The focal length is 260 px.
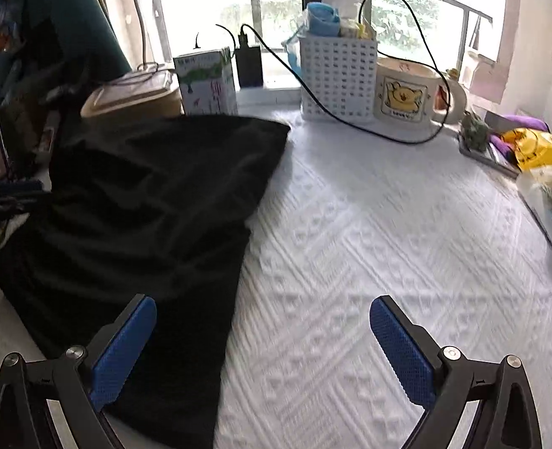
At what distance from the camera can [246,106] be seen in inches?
13.95

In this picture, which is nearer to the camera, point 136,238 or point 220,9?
point 136,238

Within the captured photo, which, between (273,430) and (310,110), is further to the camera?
(310,110)

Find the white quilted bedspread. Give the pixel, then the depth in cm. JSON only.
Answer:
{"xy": [391, 230], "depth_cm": 19.1}

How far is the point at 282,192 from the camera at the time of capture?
0.743ft

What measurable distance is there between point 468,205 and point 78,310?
1.105ft

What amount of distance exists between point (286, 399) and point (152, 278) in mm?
111

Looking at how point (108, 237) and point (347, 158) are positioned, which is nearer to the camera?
point (108, 237)

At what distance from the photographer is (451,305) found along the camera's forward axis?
144mm

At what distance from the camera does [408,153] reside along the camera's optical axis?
10.22 inches

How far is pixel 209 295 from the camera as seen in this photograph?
0.478 ft

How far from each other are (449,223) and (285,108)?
265 mm

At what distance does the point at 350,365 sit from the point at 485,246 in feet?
0.515

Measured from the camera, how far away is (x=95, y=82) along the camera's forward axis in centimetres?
32.3

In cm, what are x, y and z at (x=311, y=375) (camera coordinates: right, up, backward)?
(2.1, -8.5, -12.8)

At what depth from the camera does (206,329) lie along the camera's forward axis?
0.452 ft

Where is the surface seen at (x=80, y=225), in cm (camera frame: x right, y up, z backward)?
(-16.8, -0.1, -17.8)

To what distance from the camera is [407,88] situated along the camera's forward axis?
10.08 inches
